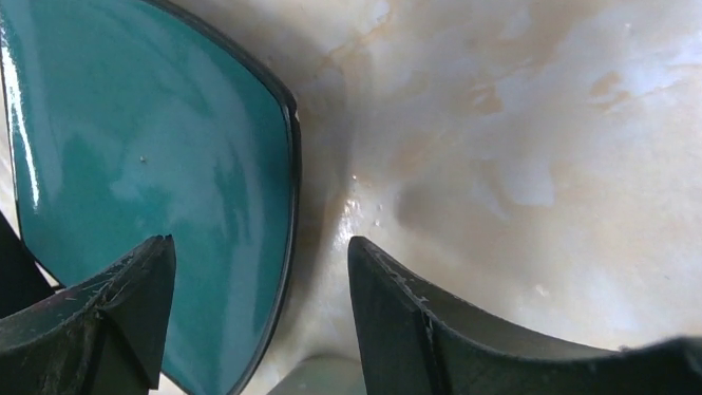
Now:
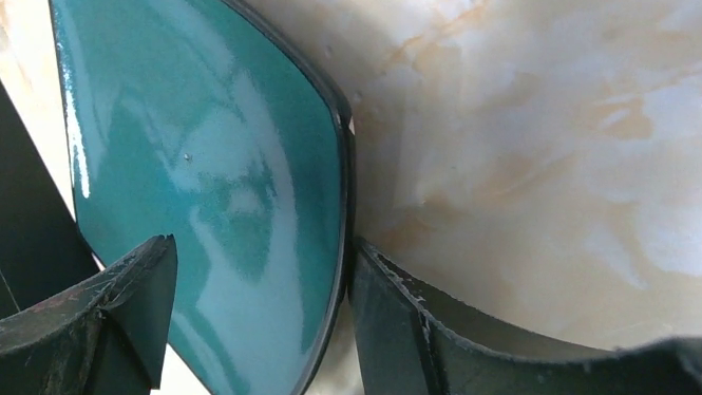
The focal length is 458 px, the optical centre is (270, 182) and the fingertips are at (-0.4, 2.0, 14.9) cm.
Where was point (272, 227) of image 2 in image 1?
[233, 219]
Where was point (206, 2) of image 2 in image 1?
[165, 21]
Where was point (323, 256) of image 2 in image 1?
[275, 239]
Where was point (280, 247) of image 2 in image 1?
[240, 237]
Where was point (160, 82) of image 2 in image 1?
[119, 93]
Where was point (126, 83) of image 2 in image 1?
[83, 96]
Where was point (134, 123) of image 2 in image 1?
[89, 132]
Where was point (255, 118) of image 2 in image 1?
[212, 119]
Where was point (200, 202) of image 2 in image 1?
[158, 202]
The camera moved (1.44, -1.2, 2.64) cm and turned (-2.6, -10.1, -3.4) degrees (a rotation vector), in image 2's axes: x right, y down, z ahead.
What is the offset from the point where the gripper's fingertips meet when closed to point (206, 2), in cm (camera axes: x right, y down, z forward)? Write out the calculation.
Same point in image 1: (165, 21)
Lens distortion: small
Corrected for the turn = (165, 21) rotated by (2.6, 10.1, 3.4) degrees = (257, -2)
Parallax in x = 257 - 206 = 51 px
Pixels from centre = 257 - 270 = -13 px
Depth = (focal length × move right - pixels from centre × move ahead) / parallax = (458 × 1.44 - (-13) × 2.64) / 51 = (659.52 - (-34.32)) / 51 = 693.84 / 51 = 13.6 cm
Right of the camera = (x - centre x) × depth / focal length = (206 - 270) × 13.6 / 458 = -1.9 cm
Down from the camera = (y - centre y) × depth / focal length = (2 - 182) × 13.6 / 458 = -5.3 cm
From the fingertips = (right, down, depth) - fingertips = (-1.9, -5.3, 13.6) - (-0.4, 2.0, 14.9) = (-1.5, -7.3, -1.3) cm
If I closed now, would that point be between the fingertips? no
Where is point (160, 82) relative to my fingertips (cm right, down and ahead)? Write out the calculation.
Same point in image 1: (119, 93)
Lens distortion: small
Corrected for the turn = (119, 93) rotated by (2.6, 10.1, 3.4) degrees = (209, 69)
Parallax in x = 209 - 160 = 49 px
Pixels from centre = 209 - 270 = -61 px
Depth = (focal length × move right - pixels from centre × move ahead) / parallax = (458 × 1.44 - (-61) × 2.64) / 49 = (659.52 - (-161.04)) / 49 = 820.56 / 49 = 16.7 cm
Right of the camera = (x - centre x) × depth / focal length = (160 - 270) × 16.7 / 458 = -4.0 cm
Down from the camera = (y - centre y) × depth / focal length = (82 - 182) × 16.7 / 458 = -3.6 cm
From the fingertips = (right, down, depth) - fingertips = (-4.0, -3.6, 16.7) - (-0.4, 2.0, 14.9) = (-3.6, -5.6, 1.8) cm
If I closed now, would that point be between the fingertips? no
